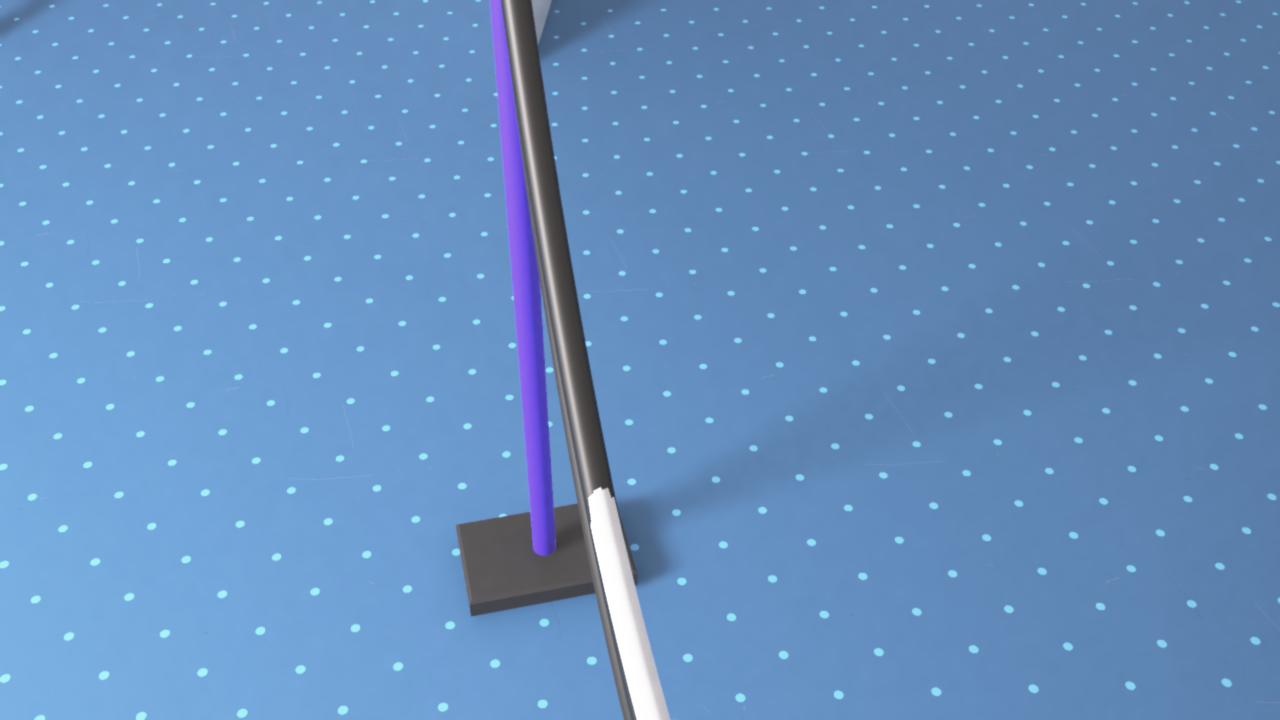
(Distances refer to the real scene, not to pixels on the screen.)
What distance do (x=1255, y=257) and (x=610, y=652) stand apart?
2.428ft

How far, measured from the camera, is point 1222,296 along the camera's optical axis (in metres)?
0.968

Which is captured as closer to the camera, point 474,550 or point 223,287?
point 474,550

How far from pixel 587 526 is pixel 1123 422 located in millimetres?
501

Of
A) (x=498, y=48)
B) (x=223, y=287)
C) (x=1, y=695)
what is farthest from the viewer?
(x=223, y=287)

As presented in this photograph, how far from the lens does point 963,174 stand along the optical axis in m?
1.089

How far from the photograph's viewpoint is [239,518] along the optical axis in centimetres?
80.0

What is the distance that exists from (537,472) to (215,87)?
0.666m

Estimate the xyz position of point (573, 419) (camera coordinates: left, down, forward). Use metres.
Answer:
(0.025, 0.023, 0.487)

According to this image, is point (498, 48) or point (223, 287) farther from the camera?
point (223, 287)

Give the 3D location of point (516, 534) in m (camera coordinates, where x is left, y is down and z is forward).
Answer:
(0.074, 0.105, 0.772)

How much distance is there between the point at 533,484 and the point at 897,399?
0.291m

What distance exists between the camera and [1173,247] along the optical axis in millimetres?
1014

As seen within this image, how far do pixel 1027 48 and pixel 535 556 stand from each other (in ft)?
2.574

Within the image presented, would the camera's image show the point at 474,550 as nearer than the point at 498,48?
No

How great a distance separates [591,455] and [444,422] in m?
0.398

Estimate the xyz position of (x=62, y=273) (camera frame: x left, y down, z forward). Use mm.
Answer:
(443, -66, 983)

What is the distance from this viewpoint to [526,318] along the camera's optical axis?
63.8 centimetres

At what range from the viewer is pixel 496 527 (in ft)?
2.546

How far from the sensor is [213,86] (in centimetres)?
119.3

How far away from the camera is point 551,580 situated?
0.746 meters

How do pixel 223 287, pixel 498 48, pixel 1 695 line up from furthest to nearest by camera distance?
1. pixel 223 287
2. pixel 1 695
3. pixel 498 48

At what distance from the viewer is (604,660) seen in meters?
0.723
